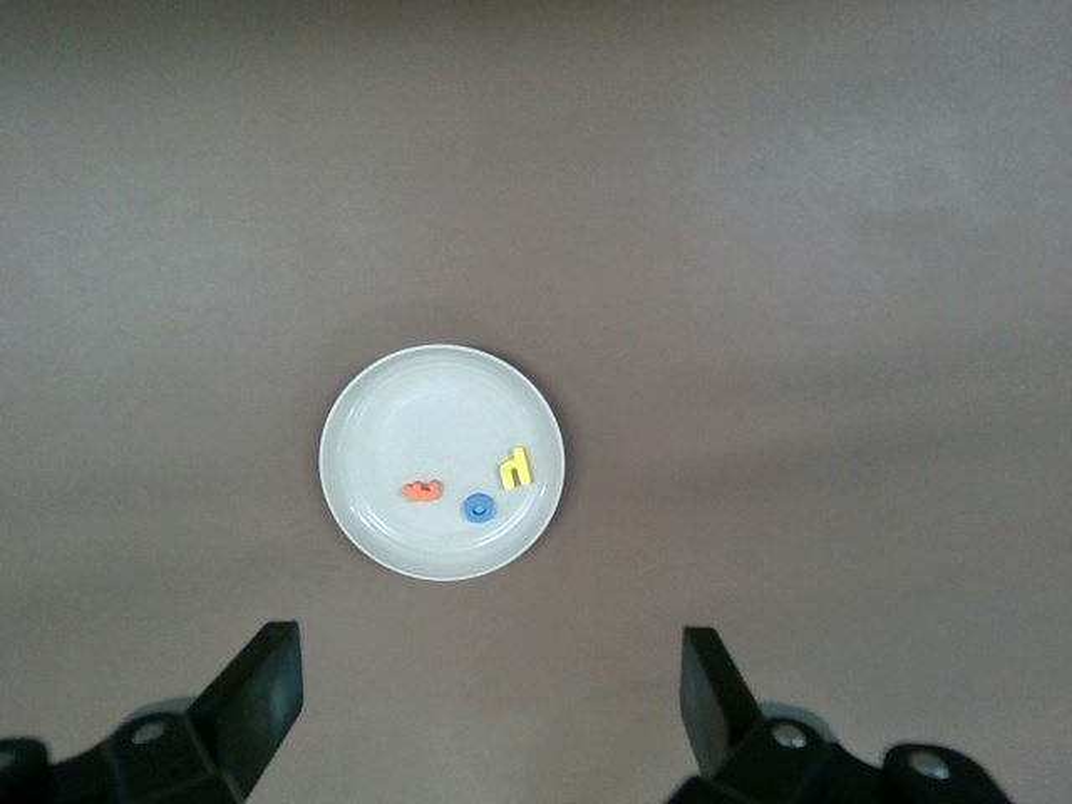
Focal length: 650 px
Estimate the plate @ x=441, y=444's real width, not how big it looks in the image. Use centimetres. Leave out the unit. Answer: 19.7
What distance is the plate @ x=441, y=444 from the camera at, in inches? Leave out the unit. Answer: 21.4
